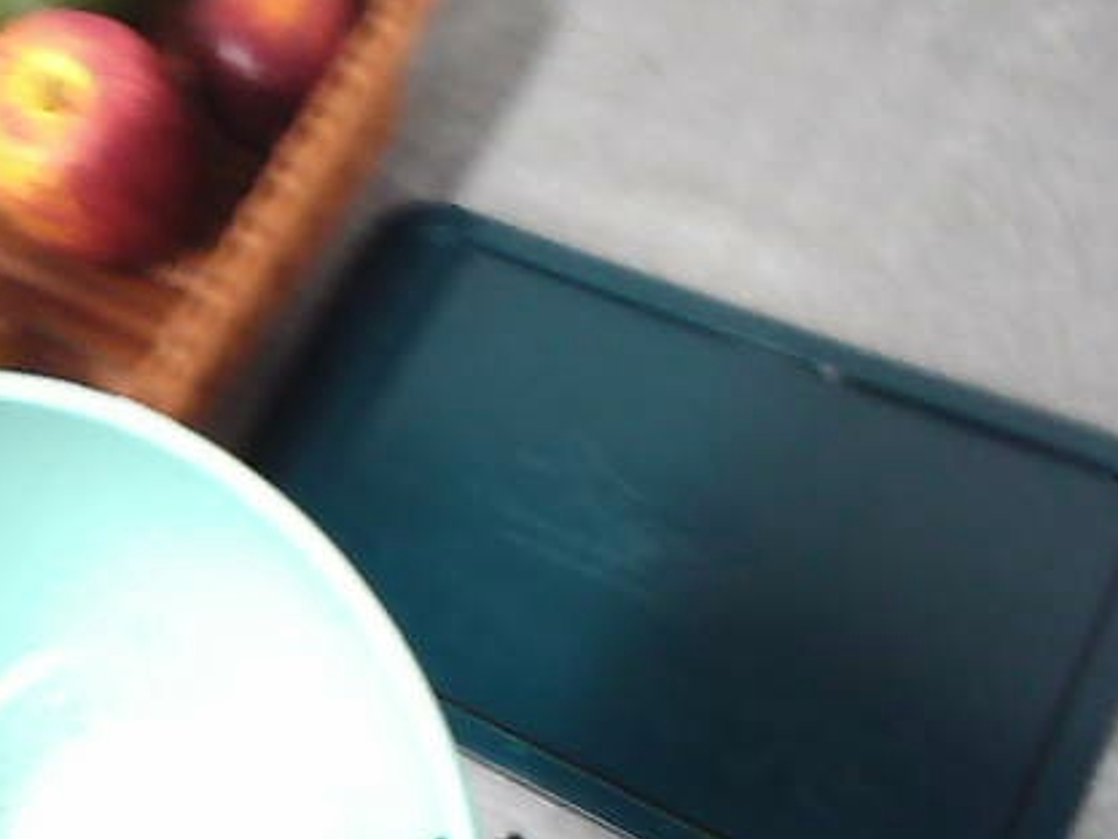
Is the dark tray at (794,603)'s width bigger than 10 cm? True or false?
true
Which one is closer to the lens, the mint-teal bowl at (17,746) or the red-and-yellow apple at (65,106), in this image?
That's the mint-teal bowl.
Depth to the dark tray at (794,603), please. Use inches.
The camera is 14 in from the dark tray at (794,603).
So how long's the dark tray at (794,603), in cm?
Maybe 27 cm.
